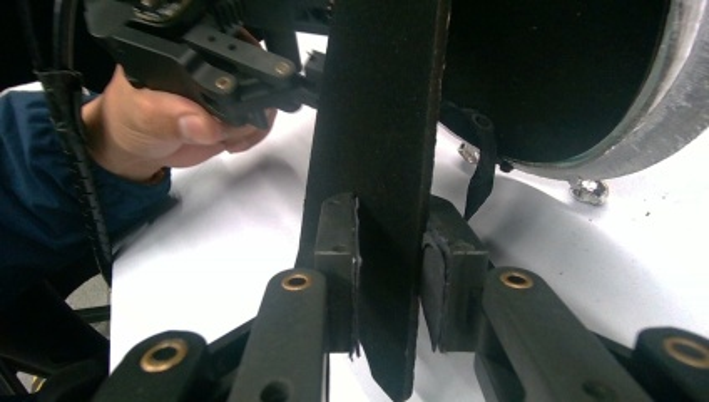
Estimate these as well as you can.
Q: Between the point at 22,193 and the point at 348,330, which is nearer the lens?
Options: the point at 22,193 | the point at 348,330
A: the point at 348,330
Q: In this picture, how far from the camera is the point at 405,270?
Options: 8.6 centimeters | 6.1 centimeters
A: 8.6 centimeters
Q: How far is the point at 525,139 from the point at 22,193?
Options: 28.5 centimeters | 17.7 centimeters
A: 28.5 centimeters
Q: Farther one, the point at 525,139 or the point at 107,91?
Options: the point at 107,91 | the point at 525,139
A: the point at 107,91
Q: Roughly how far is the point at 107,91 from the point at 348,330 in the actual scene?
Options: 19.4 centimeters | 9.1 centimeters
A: 19.4 centimeters
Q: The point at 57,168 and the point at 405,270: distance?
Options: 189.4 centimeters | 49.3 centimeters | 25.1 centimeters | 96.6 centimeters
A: 25.1 centimeters
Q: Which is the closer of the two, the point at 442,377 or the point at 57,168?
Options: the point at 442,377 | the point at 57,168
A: the point at 442,377
